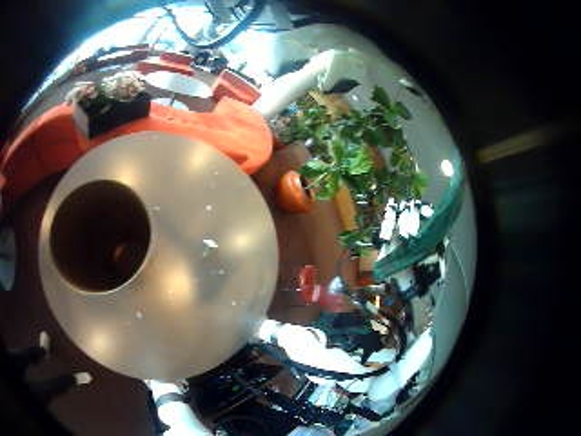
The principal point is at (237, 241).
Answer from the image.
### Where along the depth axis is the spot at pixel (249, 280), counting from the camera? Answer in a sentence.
Its depth is about 0.51 m.

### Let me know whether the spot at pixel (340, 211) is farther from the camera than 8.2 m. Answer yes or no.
No.

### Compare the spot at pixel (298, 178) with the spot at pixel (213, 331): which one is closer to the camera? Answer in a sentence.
It's the spot at pixel (213, 331).

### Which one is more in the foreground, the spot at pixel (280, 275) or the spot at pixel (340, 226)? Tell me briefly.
The spot at pixel (280, 275), I think.

